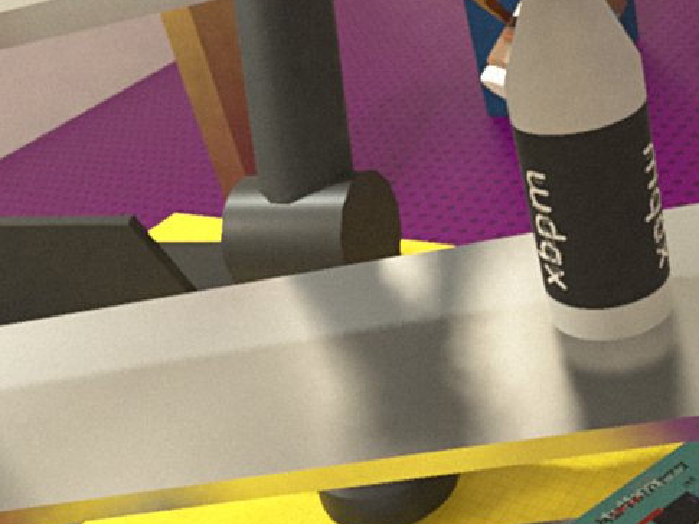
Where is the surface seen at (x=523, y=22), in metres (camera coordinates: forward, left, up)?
(0.358, -0.063, 0.087)

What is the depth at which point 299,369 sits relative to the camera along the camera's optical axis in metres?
0.44

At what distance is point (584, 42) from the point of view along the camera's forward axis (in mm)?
348

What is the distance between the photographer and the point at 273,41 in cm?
53.0

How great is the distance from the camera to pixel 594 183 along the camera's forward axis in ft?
1.20

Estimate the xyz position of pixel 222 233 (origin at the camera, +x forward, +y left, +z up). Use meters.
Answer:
(0.567, 0.071, 0.016)

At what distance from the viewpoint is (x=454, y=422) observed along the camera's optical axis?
1.246ft

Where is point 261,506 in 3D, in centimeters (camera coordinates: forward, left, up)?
(68.0, 5.9, -16.4)

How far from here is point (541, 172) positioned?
0.37m

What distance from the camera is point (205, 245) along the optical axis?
1.05 metres

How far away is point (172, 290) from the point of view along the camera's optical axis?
0.69 m

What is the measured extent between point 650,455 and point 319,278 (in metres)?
0.26

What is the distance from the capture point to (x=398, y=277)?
490mm
